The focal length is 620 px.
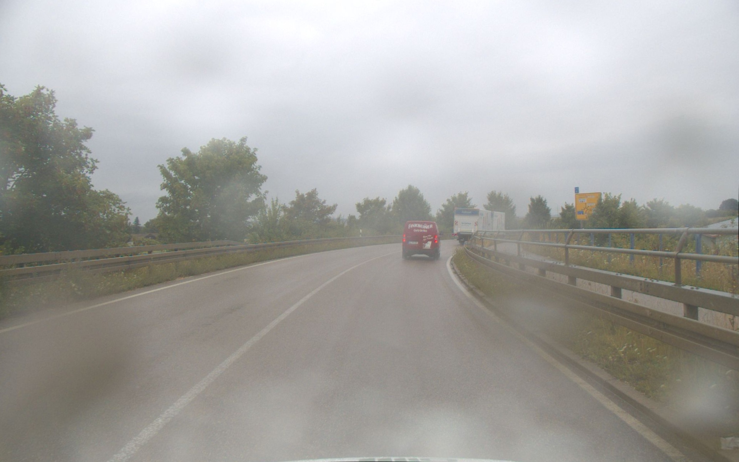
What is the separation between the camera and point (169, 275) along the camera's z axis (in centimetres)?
1620

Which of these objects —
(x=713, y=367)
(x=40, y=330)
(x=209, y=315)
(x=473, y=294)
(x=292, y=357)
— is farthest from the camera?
(x=473, y=294)

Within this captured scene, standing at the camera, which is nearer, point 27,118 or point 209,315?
point 209,315

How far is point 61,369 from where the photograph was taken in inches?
259

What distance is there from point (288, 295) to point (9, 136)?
880 cm

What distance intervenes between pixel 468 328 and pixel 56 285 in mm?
7762

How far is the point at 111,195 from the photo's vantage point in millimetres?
19538

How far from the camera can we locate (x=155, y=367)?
6.73 meters

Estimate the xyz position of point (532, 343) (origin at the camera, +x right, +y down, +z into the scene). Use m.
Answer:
(2.15, 1.52, 8.52)

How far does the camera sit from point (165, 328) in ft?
30.3

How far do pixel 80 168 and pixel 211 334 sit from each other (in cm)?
1214

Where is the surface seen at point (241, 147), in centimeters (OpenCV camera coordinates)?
(-728, -413, 3370)

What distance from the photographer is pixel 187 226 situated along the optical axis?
104ft

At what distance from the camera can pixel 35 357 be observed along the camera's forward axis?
7.13 m

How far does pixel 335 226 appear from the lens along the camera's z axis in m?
59.9

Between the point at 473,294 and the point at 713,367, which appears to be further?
the point at 473,294

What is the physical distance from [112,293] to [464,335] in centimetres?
833

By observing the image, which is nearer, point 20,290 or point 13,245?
point 20,290

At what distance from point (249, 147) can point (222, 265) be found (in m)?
14.6

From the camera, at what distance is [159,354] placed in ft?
24.2

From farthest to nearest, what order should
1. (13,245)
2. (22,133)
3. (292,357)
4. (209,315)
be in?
(22,133) → (13,245) → (209,315) → (292,357)

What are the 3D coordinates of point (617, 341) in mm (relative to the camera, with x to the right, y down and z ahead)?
(2916, 1312, 7474)

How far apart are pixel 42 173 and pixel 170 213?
47.7 ft
